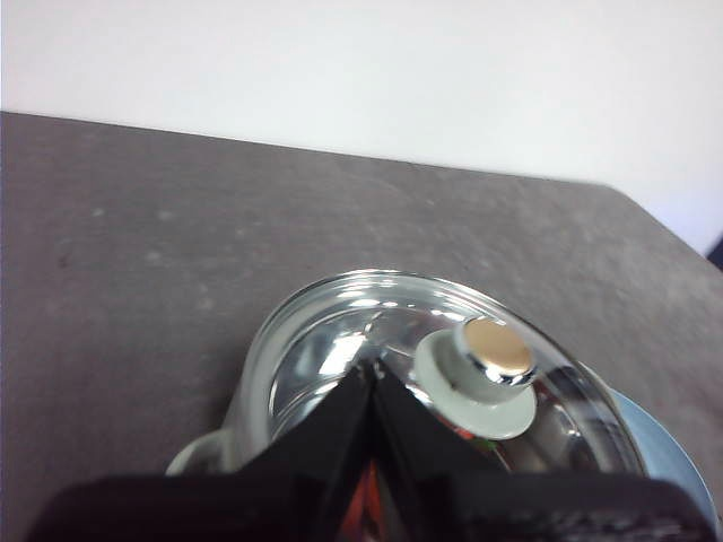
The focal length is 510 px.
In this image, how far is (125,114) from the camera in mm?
680

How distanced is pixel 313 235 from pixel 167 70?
0.288 m

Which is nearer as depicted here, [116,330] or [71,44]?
[116,330]

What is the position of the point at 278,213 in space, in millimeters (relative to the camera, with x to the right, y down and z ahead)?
(-115, -73, 644)

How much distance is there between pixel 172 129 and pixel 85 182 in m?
0.181

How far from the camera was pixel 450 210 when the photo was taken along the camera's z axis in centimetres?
80.1

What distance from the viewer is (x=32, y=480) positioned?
1.058 ft

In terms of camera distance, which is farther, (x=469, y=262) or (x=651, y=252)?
(x=651, y=252)

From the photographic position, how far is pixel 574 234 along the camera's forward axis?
881 millimetres

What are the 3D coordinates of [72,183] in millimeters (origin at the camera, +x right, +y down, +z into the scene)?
(-323, -96, 561)

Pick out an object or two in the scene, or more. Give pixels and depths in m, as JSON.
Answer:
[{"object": "lid", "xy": [338, 340], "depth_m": 0.344}, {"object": "knob", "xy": [484, 373], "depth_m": 0.245}]

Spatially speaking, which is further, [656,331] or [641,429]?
[656,331]

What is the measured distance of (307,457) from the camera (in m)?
0.083

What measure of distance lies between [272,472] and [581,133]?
107.1cm

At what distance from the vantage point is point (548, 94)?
91.7 cm

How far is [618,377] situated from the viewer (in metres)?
0.605

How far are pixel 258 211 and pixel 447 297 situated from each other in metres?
0.333

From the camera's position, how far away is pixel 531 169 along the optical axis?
3.389 feet
